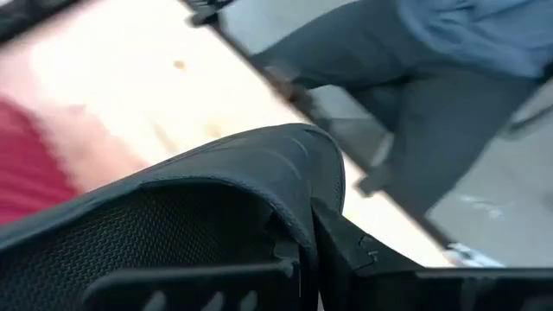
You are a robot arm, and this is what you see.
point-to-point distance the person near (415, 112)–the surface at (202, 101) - 0.426 metres.
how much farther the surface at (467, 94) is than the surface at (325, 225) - 0.517 metres.
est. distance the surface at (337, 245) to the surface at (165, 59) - 0.476 metres.
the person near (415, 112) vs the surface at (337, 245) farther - The person near (415, 112).
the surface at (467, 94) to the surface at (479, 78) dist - 0.046 metres.
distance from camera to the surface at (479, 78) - 0.601 metres.
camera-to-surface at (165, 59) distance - 0.458 metres.
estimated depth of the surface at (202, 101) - 0.427 metres.
